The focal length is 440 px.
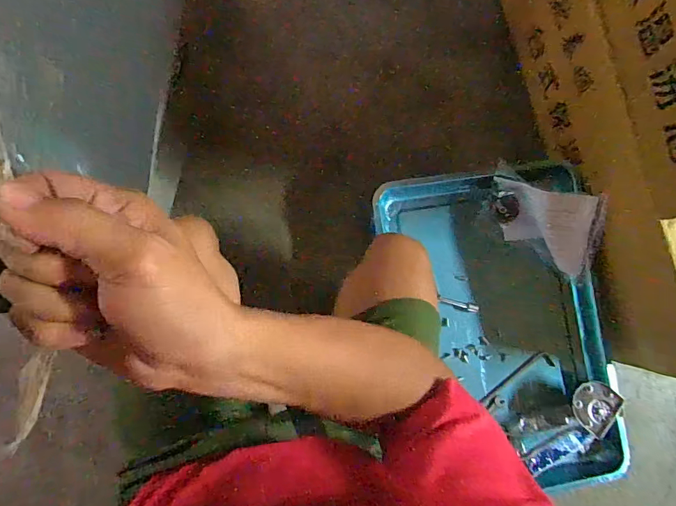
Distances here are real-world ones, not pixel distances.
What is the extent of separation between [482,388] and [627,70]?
558 mm

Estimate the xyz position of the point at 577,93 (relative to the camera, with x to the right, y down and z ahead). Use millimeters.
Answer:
(404, -269, 722)

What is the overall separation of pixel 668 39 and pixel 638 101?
0.289ft

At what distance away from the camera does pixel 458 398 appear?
0.336 m

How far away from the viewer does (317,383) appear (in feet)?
0.991

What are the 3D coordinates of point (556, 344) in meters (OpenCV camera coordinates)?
(0.413, 0.174, 0.802)

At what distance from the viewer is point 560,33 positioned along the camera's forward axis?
73.3cm

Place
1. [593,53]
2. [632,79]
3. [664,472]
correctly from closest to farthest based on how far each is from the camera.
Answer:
[632,79]
[593,53]
[664,472]

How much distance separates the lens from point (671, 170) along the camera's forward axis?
56.8 cm

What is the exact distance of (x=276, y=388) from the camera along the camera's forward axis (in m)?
0.274

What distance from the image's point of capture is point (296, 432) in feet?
1.695

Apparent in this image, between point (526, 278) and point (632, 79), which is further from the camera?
point (526, 278)

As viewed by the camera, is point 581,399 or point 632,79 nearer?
point 632,79

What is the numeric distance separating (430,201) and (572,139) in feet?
0.876

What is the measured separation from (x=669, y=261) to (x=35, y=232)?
2.514 ft

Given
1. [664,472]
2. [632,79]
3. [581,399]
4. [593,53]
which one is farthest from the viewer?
[664,472]

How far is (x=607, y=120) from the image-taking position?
2.232 ft

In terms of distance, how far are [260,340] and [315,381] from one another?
0.068m

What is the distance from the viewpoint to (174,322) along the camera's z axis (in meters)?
0.203

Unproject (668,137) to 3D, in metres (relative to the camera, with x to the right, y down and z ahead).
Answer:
(0.443, -0.155, 0.567)

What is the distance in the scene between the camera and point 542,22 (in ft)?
2.515

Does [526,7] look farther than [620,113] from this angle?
Yes
